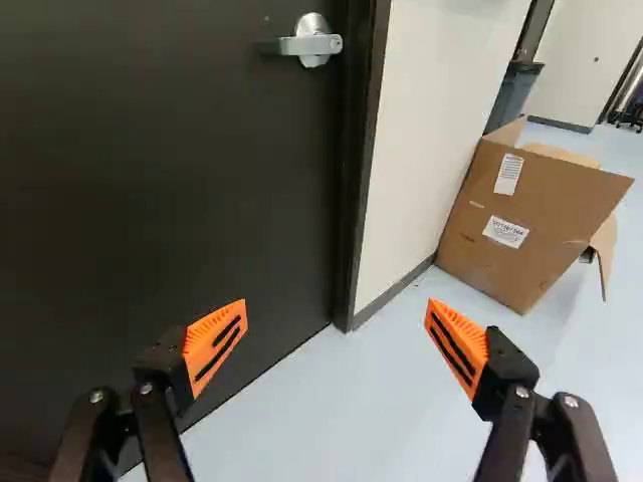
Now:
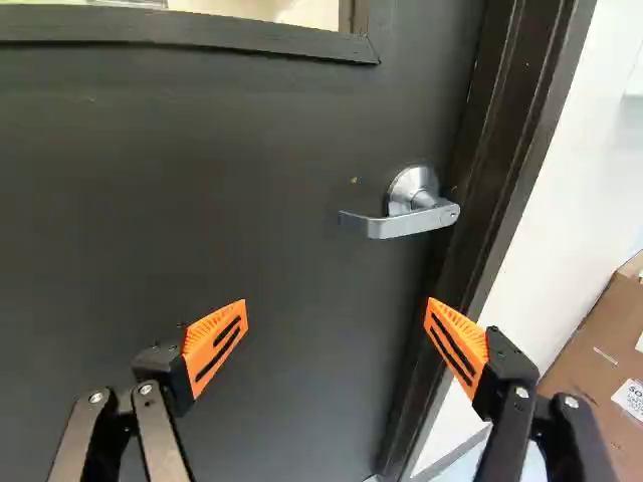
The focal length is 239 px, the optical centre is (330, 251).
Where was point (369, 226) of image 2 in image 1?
[280, 44]
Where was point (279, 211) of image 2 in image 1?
[212, 36]
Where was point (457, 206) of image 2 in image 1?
[340, 38]
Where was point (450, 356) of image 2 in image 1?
on the gripper
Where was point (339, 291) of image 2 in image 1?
[271, 126]
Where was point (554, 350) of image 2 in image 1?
[444, 210]
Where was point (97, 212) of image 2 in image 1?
[80, 19]
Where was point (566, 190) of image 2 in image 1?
[419, 41]
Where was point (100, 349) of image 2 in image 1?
[93, 151]
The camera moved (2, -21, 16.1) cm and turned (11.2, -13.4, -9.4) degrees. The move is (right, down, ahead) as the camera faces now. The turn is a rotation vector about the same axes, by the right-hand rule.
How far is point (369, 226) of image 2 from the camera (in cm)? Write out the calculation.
In image 1: (280, 44)
Lens distortion: small
Corrected for the turn = (280, 44) rotated by (-11.2, 13.4, 9.4) degrees = (365, 115)
Parallax in y = 115 - 226 = -111 px
Pixels from centre = 115 - 251 = -136 px
Depth = (focal length · move down - pixels from centre · move ahead) / parallax = (239 · (-21) - (-136) · 16.1) / (-111) = (-5019 - (-2189.6)) / (-111) = -2829.4 / (-111) = 25.5 cm
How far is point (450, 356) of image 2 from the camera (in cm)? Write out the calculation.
In image 1: it moves with the camera, so can't triangulate
Estimated depth ≈ 14.5 cm
